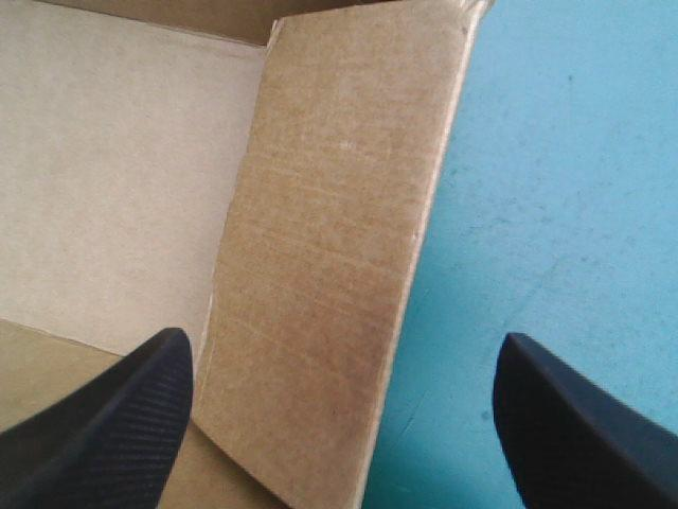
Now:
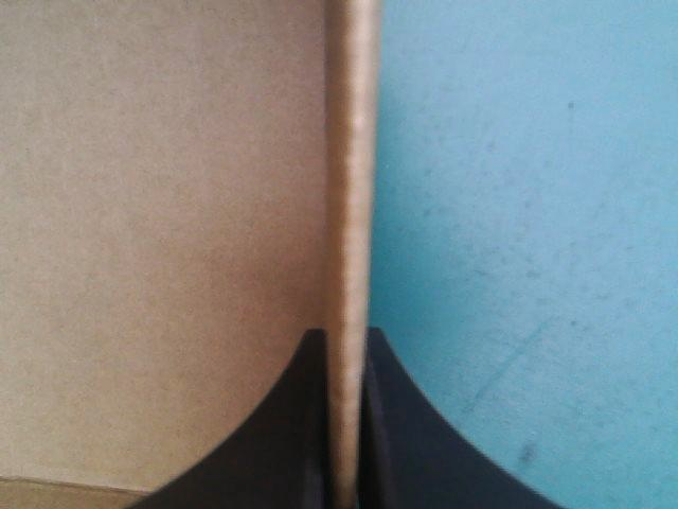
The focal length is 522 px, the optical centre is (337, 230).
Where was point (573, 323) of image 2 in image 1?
[583, 260]
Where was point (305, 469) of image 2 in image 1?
on the gripper
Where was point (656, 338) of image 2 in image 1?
[655, 269]
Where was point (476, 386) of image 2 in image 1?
[502, 317]
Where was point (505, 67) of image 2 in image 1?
[515, 49]
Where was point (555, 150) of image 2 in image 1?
[560, 114]
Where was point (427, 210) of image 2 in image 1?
[455, 170]
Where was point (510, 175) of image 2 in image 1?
[523, 137]
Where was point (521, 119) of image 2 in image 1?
[530, 91]
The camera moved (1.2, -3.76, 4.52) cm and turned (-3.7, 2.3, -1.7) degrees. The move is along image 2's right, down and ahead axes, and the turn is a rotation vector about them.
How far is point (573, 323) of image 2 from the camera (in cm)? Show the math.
In image 1: (583, 260)
Lens distortion: small
Corrected for the turn = (583, 260) rotated by (3.7, -2.3, 1.7) degrees = (557, 233)
Disparity in y = 233 − 323 = -90 px
Pixels from centre = 233 − 230 = 3 px
Depth = (focal length × move down − pixels from centre × move ahead) ÷ disparity = (522 × (-3.76) − 3 × 4.52) ÷ (-90) = (-1962.72 − 13.56) ÷ (-90) = -1976.28 ÷ (-90) = 22.0 cm
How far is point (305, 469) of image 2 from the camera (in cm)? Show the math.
In image 1: it moves with the camera, so can't triangulate
Depth by eye ≈ 6.8 cm
